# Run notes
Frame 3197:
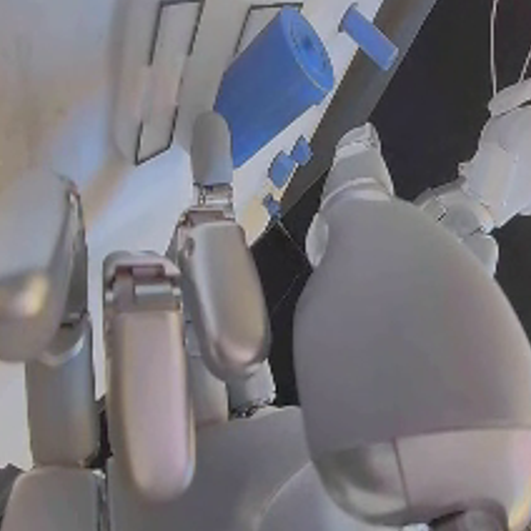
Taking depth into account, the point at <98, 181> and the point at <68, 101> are 4.0 centimetres apart.
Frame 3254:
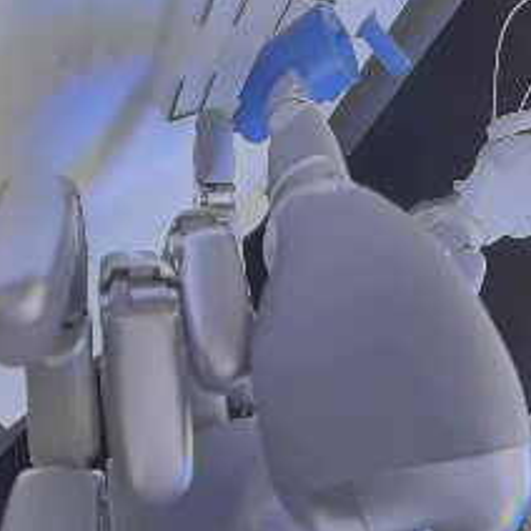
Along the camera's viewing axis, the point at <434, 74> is 60.1 centimetres out.
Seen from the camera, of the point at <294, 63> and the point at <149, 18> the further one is the point at <294, 63>.
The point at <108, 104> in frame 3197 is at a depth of 10.2 centimetres.
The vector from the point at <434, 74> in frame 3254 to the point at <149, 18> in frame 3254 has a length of 68.9 centimetres.
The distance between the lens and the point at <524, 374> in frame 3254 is 92.8 centimetres.
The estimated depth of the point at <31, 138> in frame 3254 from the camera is 9.0 centimetres.
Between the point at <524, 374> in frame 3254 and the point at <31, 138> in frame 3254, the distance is 130.8 centimetres.
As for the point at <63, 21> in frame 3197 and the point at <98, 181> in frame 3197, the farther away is the point at <98, 181> in frame 3197.
